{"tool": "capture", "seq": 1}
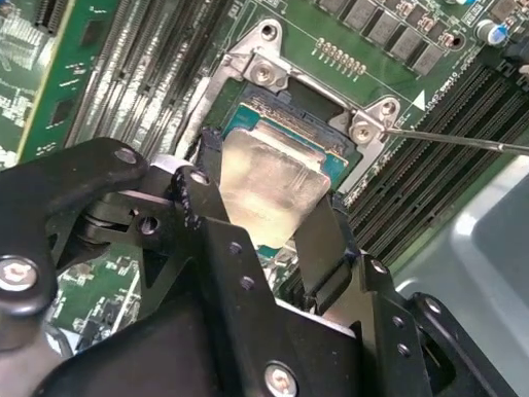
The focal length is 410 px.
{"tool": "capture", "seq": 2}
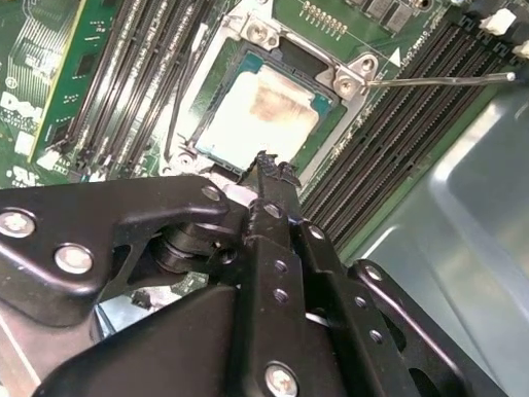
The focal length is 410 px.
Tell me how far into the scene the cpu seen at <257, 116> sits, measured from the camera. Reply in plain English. The range from the camera to the cpu seen at <257, 116> is 190 mm.
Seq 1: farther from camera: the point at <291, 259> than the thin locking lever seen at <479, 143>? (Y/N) Y
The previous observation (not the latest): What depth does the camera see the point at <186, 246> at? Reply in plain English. The range from the camera to the point at <186, 246> is 93 mm.
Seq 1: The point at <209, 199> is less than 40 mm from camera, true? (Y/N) N
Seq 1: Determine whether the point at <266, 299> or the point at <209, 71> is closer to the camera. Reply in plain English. When the point at <266, 299> and the point at <209, 71> are compared by distance to the camera, the closer is the point at <266, 299>.
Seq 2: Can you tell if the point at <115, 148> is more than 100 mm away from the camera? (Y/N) Y
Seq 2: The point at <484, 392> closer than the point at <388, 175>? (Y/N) Y
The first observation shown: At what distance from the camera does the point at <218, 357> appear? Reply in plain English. The estimated depth of the point at <218, 357> from the camera is 66 mm.
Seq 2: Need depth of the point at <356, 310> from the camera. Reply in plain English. Along the camera's viewing axis, the point at <356, 310> is 92 mm out.
